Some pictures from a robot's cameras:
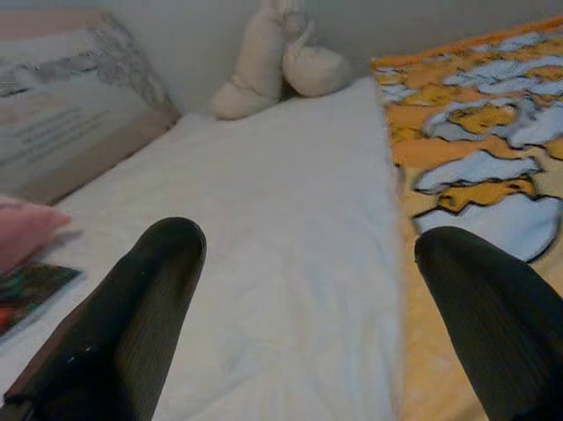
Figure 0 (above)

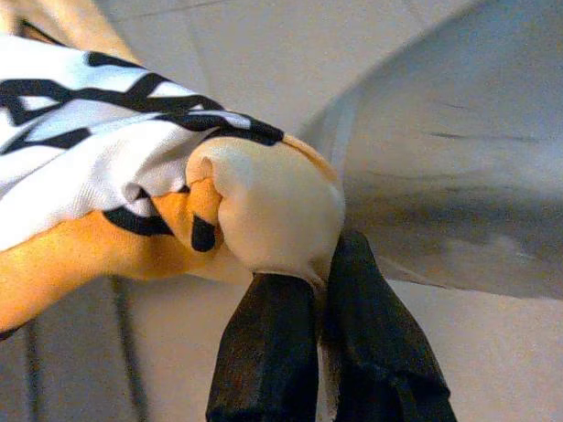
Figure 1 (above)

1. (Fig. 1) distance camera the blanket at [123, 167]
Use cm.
It's 8.6 centimeters away.
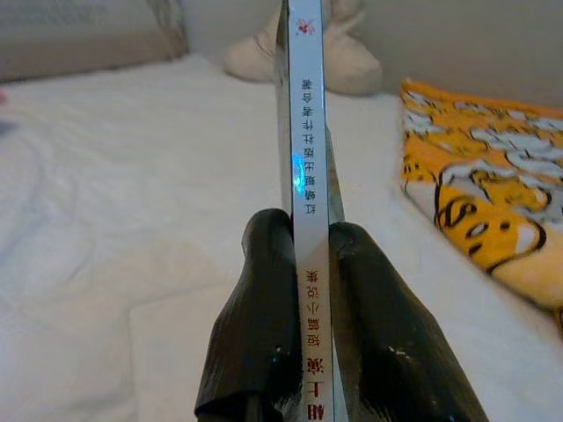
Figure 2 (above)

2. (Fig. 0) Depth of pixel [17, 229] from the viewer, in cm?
56.5 centimeters.
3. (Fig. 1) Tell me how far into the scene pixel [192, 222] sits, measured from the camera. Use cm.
About 8.3 centimeters from the camera.
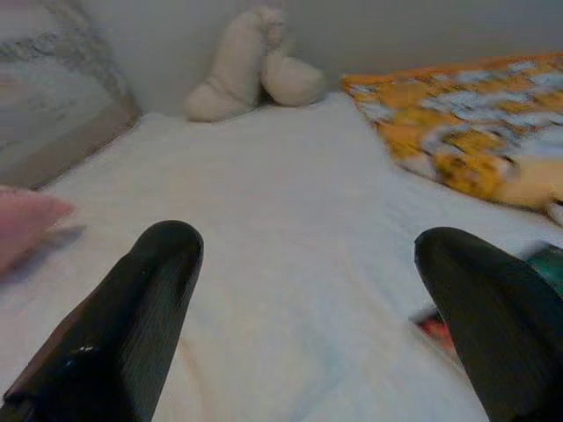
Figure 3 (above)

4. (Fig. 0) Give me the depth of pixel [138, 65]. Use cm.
About 124.8 centimeters.
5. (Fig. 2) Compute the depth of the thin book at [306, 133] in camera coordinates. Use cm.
Estimated at 9.1 centimeters.
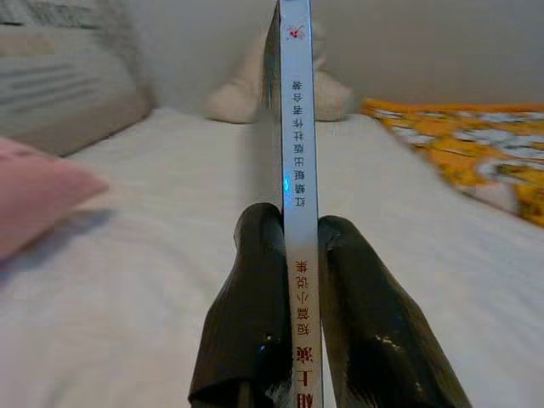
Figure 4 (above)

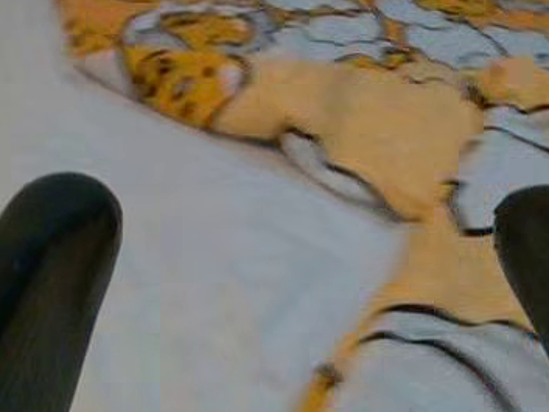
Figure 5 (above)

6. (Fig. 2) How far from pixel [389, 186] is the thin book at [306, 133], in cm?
They're about 44.2 centimeters apart.
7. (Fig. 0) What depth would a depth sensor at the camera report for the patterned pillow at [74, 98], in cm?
Approximately 97.3 centimeters.
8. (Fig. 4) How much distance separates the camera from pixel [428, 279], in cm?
It's 39.2 centimeters away.
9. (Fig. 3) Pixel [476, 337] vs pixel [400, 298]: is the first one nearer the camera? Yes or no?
yes
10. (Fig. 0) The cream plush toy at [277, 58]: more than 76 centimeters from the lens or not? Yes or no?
yes
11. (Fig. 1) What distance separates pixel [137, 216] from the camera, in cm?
About 8.8 centimeters from the camera.
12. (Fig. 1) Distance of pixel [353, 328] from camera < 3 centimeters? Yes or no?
no
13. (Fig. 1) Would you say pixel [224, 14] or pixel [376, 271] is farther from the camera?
It would be pixel [224, 14].
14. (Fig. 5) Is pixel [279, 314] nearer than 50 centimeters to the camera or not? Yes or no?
yes
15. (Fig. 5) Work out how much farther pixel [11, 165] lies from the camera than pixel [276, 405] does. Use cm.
The gap is 16.2 centimeters.
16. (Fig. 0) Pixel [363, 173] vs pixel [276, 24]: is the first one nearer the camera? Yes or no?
yes
